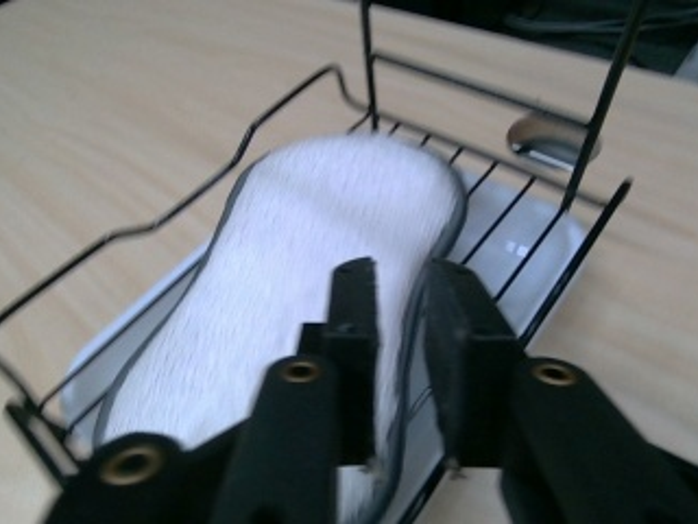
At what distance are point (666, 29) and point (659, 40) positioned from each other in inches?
2.15

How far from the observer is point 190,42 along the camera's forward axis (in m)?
0.38

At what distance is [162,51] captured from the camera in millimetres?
374

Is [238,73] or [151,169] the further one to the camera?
[238,73]

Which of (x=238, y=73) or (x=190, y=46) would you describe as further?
(x=190, y=46)

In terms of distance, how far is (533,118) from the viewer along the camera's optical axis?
0.27 metres

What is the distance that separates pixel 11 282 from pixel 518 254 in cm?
25.3

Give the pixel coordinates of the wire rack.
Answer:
[195,199]

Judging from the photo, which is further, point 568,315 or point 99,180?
point 99,180

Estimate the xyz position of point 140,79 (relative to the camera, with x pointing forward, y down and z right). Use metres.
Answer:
(0.353, -0.136, -0.155)

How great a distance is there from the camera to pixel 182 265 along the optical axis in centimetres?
22.3

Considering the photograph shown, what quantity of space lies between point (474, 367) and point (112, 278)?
21.7 centimetres

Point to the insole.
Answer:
(295,284)

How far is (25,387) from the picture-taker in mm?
205

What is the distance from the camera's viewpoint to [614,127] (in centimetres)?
26.0

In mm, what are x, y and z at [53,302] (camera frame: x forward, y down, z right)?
(236, 20, -147)

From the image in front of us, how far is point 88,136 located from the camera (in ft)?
1.04

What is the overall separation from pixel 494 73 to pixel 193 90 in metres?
0.20

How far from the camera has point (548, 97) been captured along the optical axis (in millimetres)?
280
